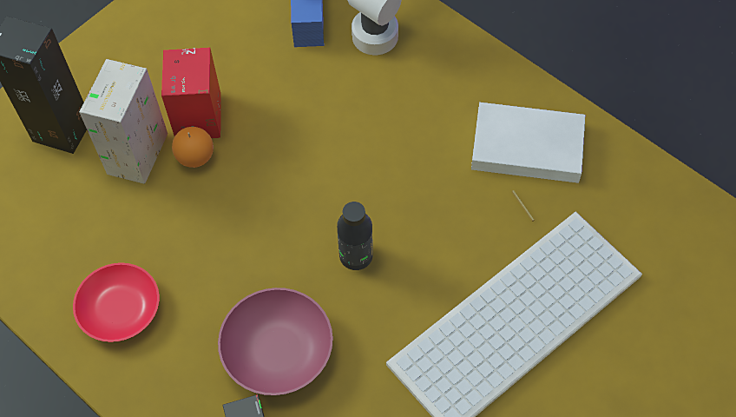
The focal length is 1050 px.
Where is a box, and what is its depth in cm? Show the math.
Location: (40, 84)
Endpoints: (9, 98), (70, 71)
Size in the image = sqrt((70 - 9)^2 + (98 - 71)^2) = 67 px
True size ≈ 9.3 cm
Distance = focal length * true size / size in the image = 1050 * 9.3 / 67 = 145.7 cm
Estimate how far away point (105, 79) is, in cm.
145.3
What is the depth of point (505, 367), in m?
1.40
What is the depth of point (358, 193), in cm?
155.2
